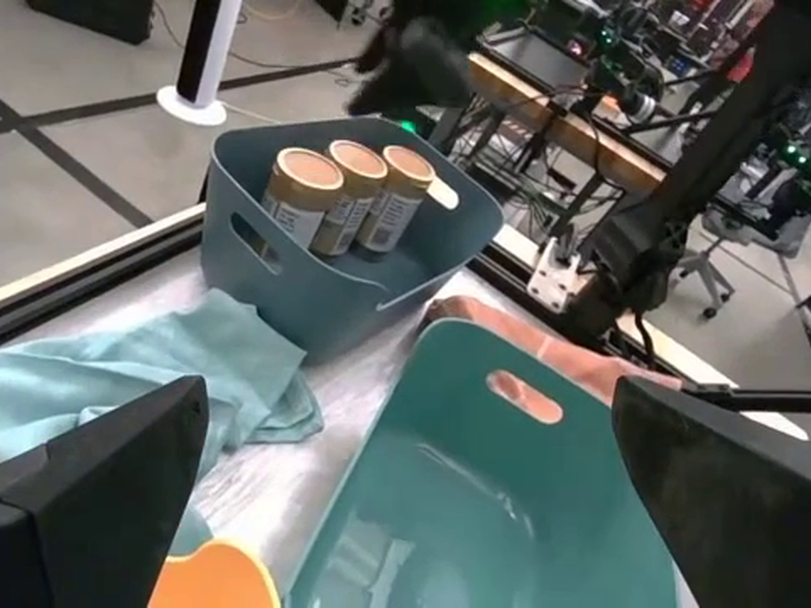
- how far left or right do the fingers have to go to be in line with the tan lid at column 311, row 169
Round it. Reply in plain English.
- The left/right gap between the gripper fingers and the tan lid at column 311, row 169 measures 6cm left.
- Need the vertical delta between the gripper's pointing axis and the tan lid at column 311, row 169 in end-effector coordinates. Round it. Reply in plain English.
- On the wrist cam picture, the tan lid at column 311, row 169 is away from where the fingers aim, vertically, by 1cm up.
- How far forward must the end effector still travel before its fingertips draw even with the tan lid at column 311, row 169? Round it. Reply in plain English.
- The forward distance from the fingertips along the tool axis to the tan lid at column 311, row 169 is 37cm.
